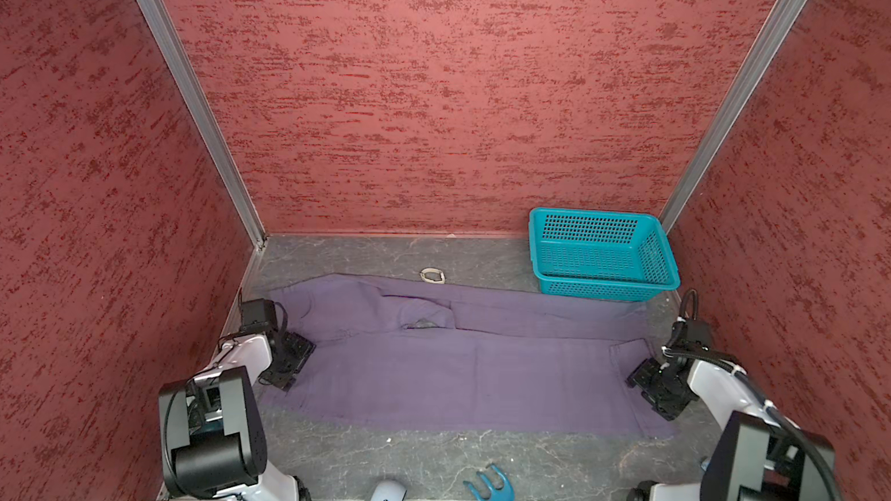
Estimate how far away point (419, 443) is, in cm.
86.0
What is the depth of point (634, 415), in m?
0.89
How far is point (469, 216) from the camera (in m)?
1.22
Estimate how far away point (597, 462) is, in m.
0.84
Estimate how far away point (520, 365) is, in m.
0.97
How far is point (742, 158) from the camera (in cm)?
93.7
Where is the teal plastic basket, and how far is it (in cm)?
(613, 254), 120.2 cm
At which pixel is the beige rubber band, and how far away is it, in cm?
(432, 277), 114.7 cm
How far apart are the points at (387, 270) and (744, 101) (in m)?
0.93
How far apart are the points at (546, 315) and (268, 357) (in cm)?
67.1
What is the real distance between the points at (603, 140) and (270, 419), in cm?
100.4
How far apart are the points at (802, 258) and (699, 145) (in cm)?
38.3
